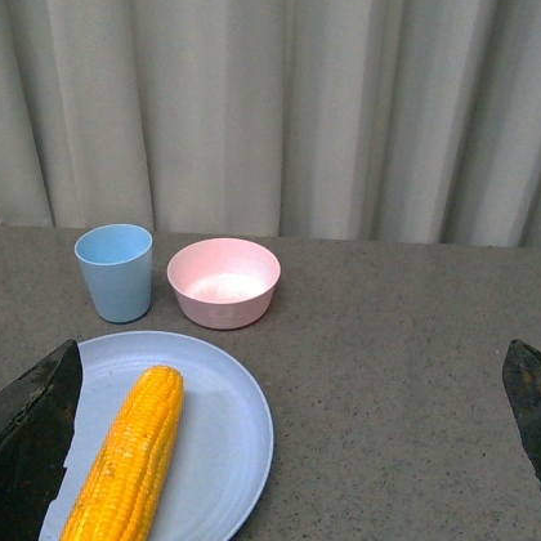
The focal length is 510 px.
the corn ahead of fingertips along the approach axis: 0.146 metres
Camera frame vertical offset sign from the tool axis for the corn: Down
